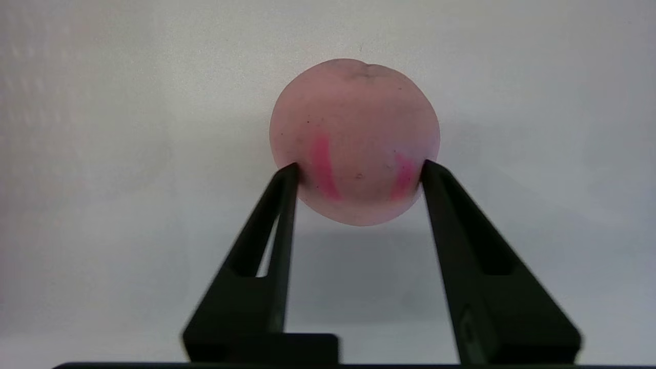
A string stretched from the spot at pixel column 119, row 96 to the spot at pixel column 129, row 104 would measure 0.006m.
The image puts the spot at pixel column 532, row 117 at a depth of 0.180m.
The spot at pixel column 129, row 104 appears at a camera distance of 0.170m.
